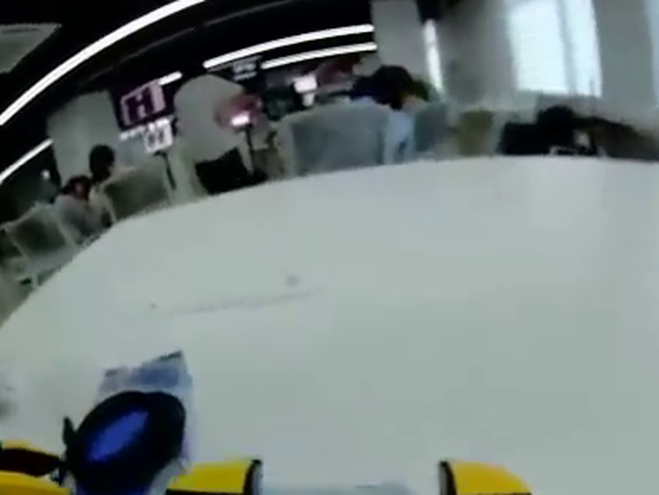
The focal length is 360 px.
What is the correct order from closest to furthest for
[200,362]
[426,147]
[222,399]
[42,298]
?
[222,399], [200,362], [42,298], [426,147]

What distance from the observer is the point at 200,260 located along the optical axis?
54.2cm

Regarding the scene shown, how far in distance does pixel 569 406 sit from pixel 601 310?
0.428 ft

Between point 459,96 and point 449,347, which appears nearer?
point 449,347

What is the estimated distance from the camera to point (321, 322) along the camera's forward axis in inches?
12.96

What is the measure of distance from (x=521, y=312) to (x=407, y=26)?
225.15 inches

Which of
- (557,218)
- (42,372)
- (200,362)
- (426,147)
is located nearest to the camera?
(200,362)

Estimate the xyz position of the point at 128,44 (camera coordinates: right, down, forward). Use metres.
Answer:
(-2.939, -3.136, 4.042)

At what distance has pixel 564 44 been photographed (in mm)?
2369

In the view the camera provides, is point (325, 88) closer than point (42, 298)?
No

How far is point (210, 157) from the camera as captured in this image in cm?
264.3

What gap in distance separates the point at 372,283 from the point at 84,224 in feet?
6.943

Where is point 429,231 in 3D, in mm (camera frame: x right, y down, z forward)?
(136, -24, 474)

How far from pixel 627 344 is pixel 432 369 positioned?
178 millimetres

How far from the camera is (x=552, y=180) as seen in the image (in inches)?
24.70

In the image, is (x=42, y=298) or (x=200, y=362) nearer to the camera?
(x=200, y=362)

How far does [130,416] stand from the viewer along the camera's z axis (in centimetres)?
23.6

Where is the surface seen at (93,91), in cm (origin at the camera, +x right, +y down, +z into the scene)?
(-365.8, -260.6, 430.6)

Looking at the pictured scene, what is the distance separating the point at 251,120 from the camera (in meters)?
3.137

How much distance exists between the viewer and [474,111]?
258.4cm

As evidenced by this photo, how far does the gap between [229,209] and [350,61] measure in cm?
526.9

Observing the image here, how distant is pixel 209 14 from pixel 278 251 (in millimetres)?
5324

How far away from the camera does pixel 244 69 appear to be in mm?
2966
